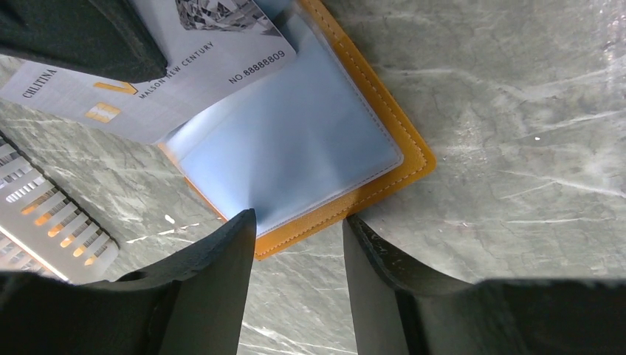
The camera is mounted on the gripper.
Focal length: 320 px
Euclidean distance pixel (502, 195) to pixel (528, 89) (centimetres) = 4
pixel (94, 58) observed depth (centimetres) = 9
pixel (528, 89) camera depth (centimetres) = 10
lens-to-pixel (480, 183) distance (centimetres) = 12
range to pixel (566, 310) (centimetres) = 3
camera-to-pixel (344, 330) distance (centimetres) = 22
pixel (502, 195) range from camera (centimetres) = 12
